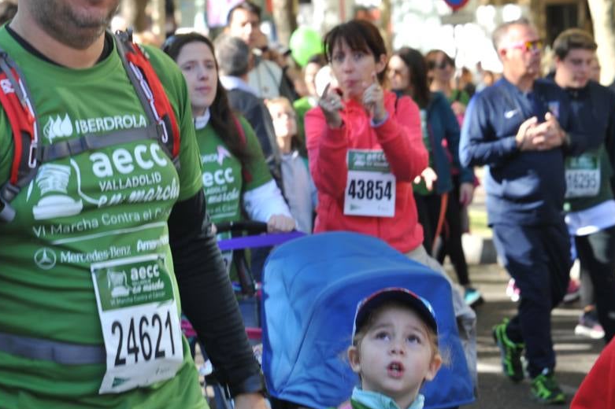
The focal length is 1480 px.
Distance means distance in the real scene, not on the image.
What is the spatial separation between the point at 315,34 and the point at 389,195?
816cm

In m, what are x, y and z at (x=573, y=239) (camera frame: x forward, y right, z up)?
(9.26, 1.65, -0.22)

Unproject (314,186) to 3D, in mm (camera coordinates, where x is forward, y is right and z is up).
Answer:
(8500, 40, 102)

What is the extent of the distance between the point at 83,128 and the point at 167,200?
10.3 inches

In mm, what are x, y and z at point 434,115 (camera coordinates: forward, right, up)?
(10993, 937, 661)

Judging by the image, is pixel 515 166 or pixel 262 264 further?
pixel 515 166

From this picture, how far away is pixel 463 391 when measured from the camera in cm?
494

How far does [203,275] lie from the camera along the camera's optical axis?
3.28m

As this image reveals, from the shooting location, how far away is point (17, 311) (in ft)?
9.41

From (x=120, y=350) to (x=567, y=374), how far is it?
646cm

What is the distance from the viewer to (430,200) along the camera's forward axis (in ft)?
36.1

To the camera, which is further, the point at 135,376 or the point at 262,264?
the point at 262,264

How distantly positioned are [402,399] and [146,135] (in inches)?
54.4

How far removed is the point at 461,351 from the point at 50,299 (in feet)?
7.65

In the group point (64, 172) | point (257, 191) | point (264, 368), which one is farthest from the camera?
point (257, 191)

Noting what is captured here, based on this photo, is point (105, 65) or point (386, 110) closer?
point (105, 65)

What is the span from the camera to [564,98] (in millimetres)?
8678

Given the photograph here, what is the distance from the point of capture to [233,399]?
327 centimetres

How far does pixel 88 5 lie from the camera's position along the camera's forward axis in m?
2.89

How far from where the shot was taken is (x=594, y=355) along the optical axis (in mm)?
9592

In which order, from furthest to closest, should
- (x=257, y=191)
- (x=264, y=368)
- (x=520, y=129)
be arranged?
(x=520, y=129) → (x=257, y=191) → (x=264, y=368)

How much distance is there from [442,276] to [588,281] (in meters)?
5.29

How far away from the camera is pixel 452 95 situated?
14840mm
